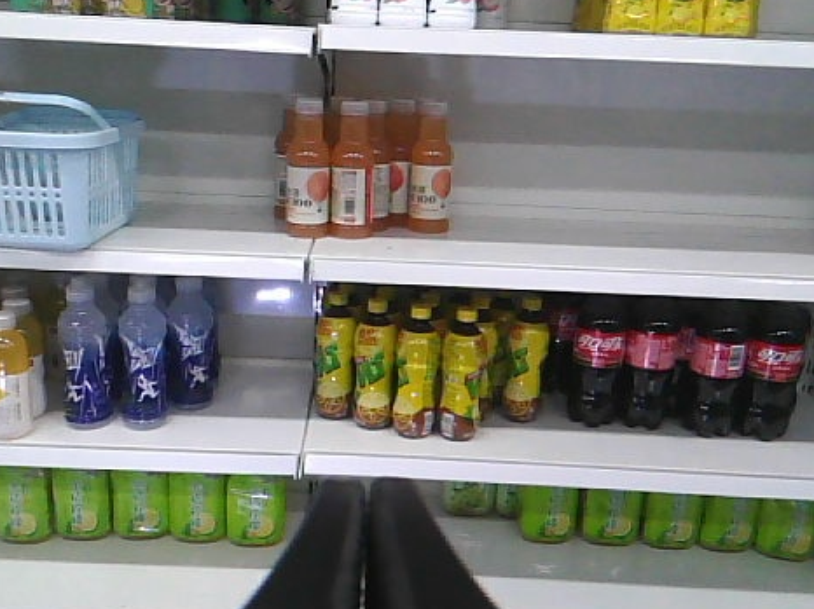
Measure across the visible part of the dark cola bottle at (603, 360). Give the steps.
Actual size ≈ 7.1 cm
Opposite edges: (573, 358), (620, 362)
Size in the image = √((620 − 573)² + (362 − 358)²) = 47 px
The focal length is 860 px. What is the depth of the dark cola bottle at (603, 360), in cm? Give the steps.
Depth = focal length × actual size ÷ size in the image = 860 × 7.1 ÷ 47 = 129.9 cm
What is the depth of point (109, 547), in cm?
146.7
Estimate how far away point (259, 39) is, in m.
1.07
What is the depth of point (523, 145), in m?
1.46
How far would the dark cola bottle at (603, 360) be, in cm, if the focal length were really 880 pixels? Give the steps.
Depth = focal length × actual size ÷ size in the image = 880 × 7.1 ÷ 47 = 132.9 cm
